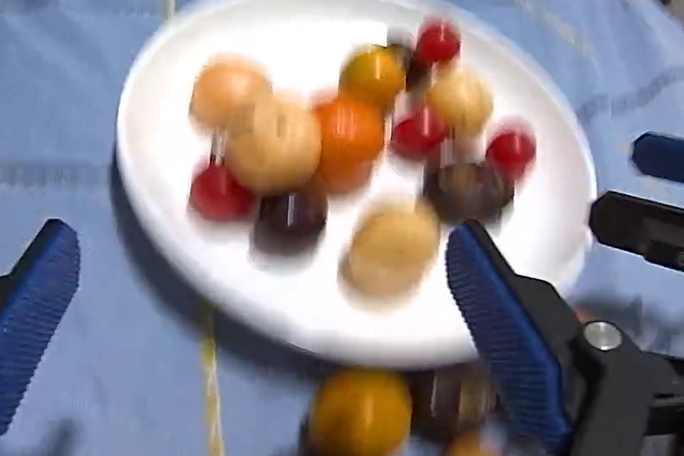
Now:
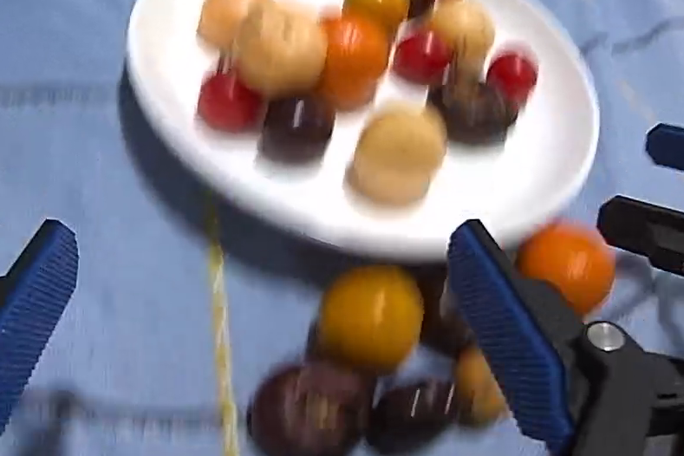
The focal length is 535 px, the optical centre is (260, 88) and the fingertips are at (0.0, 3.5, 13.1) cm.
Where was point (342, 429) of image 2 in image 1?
out of view
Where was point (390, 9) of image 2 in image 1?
[387, 87]
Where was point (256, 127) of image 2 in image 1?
[248, 218]
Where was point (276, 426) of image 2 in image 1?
out of view
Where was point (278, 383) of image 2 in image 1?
out of view
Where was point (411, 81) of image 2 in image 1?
[407, 158]
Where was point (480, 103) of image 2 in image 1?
[477, 189]
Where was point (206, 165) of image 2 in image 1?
[195, 268]
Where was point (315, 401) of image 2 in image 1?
out of view
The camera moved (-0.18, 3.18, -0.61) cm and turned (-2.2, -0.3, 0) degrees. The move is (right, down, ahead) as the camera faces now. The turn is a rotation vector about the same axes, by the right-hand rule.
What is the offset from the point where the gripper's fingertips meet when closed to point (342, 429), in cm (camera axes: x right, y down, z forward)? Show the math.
In image 1: out of view, so can't triangulate
Estimated depth ~ 14.8 cm
Right of the camera ~ 2.7 cm
Down from the camera ~ 11.2 cm
From the fingertips = (right, down, depth) - fingertips = (2.7, 11.2, 14.8) - (0.0, 3.5, 13.1) = (2.7, 7.7, 1.7) cm
Is that point where the fingertips would close? no
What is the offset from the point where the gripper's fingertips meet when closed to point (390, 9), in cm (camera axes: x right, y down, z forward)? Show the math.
In image 1: (387, 87)
Lens distortion: small
Corrected for the turn = (387, 87) rotated by (2.2, 0.3, 0) degrees = (390, 66)
Shift in y = 66 - 9 = 57 px
Pixels from centre = 66 - 88 = -22 px
Depth = (focal length * move down - pixels from centre * move ahead) / shift = (535 * 3.18 - (-22) * (-0.61)) / 57 = (1701.3 - 13.42) / 57 = 1687.88 / 57 = 29.6 cm
Right of the camera ~ 7.4 cm
Down from the camera ~ -4.5 cm
From the fingertips = (right, down, depth) - fingertips = (7.4, -4.5, 29.6) - (0.0, 3.5, 13.1) = (7.4, -8.0, 16.5) cm
Is that point where the fingertips would close? no
